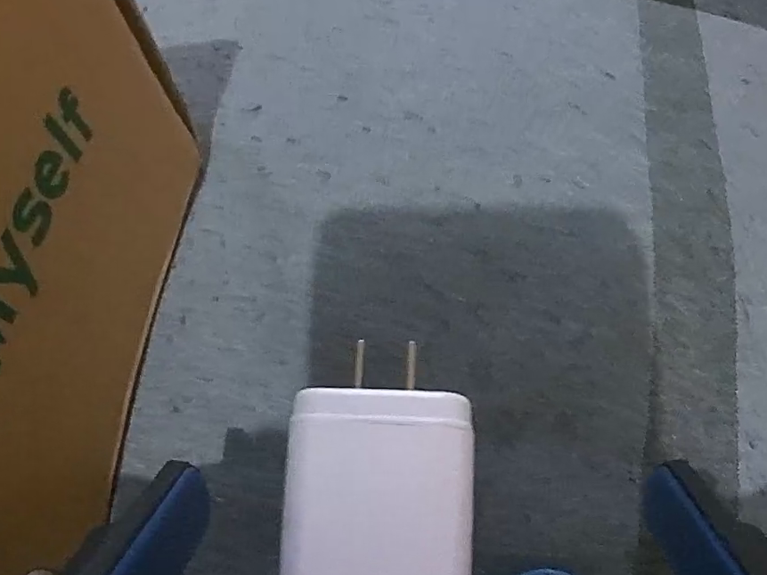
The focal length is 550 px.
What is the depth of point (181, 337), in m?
0.15
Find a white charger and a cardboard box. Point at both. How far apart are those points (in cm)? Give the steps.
White charger: at (377, 517), depth ≈ 11.0 cm
Cardboard box: at (1, 171), depth ≈ 8.4 cm
Difference in the image plane ≈ 10.4 cm
Depth difference = 11.0 − 8.4 = 2.6 cm
Straight-line distance = √(difference in the image plane² + depth difference²) = √(10.4² + 2.6²) = 10.7 cm
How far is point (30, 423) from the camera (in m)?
0.10
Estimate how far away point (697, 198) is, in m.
0.16
